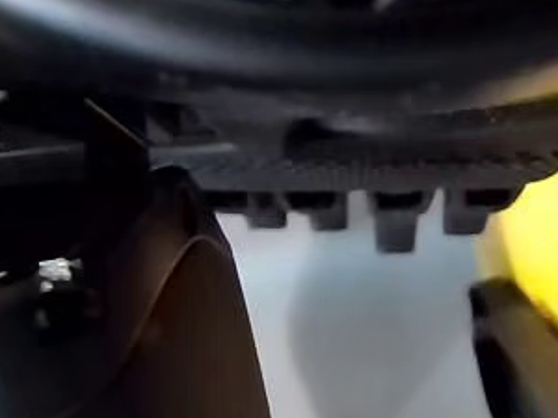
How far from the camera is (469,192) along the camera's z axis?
0.10m

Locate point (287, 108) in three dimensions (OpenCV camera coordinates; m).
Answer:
(0.001, -0.011, 0.065)

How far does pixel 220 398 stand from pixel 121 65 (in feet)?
0.14

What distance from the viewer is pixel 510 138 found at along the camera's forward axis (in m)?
0.07

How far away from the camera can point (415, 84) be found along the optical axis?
6.0cm

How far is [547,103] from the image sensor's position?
67 mm

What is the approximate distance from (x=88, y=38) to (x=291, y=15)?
0.066ft

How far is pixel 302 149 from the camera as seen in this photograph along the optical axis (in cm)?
7.9

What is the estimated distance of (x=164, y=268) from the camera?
67mm

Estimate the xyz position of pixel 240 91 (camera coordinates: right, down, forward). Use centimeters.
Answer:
(-0.4, -1.2, 6.3)

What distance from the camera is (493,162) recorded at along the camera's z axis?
3.15 inches

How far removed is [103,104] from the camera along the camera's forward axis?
0.07 metres

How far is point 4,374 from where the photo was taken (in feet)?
0.17

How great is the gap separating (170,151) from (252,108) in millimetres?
21

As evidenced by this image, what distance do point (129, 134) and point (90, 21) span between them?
0.059 ft

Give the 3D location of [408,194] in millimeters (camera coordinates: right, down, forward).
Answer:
(23, -3, 100)

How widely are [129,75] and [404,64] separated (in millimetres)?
29
